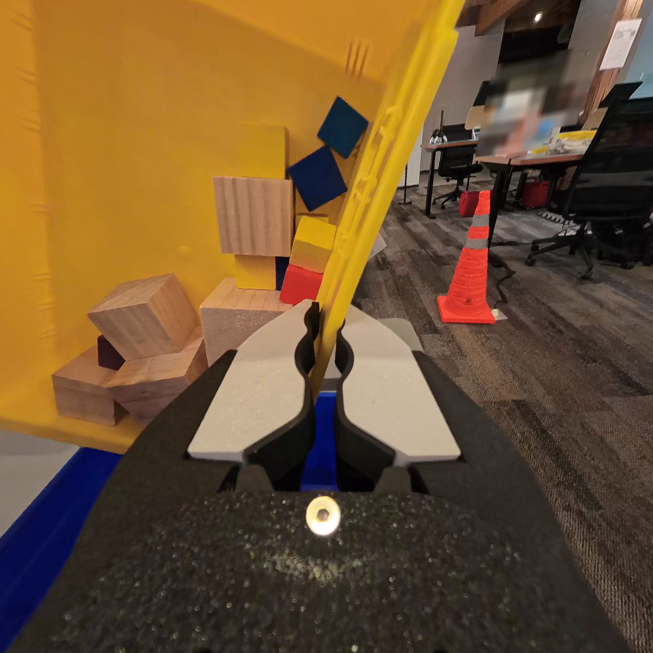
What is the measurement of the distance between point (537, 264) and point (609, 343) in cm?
109.3

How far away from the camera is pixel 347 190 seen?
0.154 metres

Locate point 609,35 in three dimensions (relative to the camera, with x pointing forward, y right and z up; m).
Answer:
(3.490, 3.607, 3.706)

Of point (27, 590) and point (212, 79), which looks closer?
point (212, 79)

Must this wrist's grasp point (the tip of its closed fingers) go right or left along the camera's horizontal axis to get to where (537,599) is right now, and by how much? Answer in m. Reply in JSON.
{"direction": "right", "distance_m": 0.032}

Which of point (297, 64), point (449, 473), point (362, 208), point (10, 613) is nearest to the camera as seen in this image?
point (449, 473)

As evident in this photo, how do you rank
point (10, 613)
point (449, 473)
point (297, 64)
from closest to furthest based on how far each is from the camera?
point (449, 473) → point (297, 64) → point (10, 613)

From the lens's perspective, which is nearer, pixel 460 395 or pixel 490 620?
pixel 490 620

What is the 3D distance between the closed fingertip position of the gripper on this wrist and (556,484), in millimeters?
1169

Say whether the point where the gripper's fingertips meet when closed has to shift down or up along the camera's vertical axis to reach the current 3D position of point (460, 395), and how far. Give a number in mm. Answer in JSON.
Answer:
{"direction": "down", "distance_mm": 30}

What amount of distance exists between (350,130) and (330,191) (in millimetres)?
30

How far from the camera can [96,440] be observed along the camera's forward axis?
0.572 feet

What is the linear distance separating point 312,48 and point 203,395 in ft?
0.584

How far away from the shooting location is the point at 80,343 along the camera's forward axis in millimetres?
201

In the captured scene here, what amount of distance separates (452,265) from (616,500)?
1912 millimetres

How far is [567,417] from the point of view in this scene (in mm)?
1078

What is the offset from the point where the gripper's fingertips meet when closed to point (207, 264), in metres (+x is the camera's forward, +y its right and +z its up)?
(0.042, -0.080, 0.032)

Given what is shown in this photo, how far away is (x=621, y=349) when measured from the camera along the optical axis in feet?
4.453

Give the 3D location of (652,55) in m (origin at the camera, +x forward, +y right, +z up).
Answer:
(3.670, 4.366, 3.633)

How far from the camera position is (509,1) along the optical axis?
4.766 m

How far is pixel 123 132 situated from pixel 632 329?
2.204 metres

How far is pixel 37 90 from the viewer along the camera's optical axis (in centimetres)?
15.4

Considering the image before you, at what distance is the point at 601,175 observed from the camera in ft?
5.812

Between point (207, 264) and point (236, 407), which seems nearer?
point (236, 407)

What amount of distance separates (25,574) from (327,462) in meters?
0.219

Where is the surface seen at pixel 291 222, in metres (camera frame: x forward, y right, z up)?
(0.150, -0.019, 0.057)

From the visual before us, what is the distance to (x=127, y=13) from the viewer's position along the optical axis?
0.142 m
